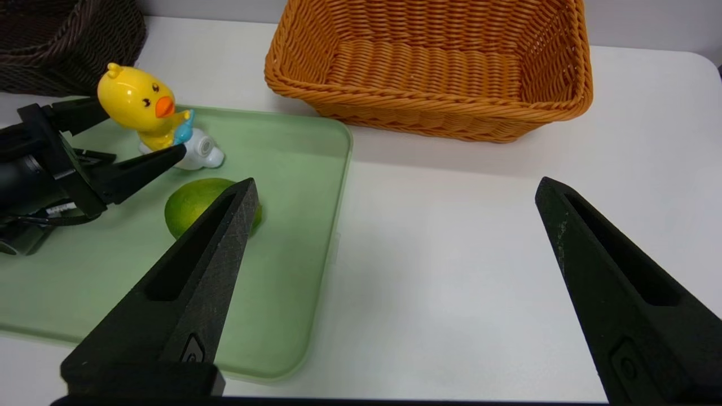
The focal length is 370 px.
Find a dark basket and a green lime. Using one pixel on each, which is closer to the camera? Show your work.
Dark basket: at (64, 35), depth ~ 36.0 cm
Green lime: at (194, 196), depth ~ 31.1 cm
Comparison: 31.1 < 36.0
Answer: green lime
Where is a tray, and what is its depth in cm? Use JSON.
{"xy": [64, 283], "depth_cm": 34.8}
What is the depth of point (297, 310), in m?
0.325
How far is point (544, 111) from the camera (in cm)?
30.4
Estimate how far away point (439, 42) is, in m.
0.448
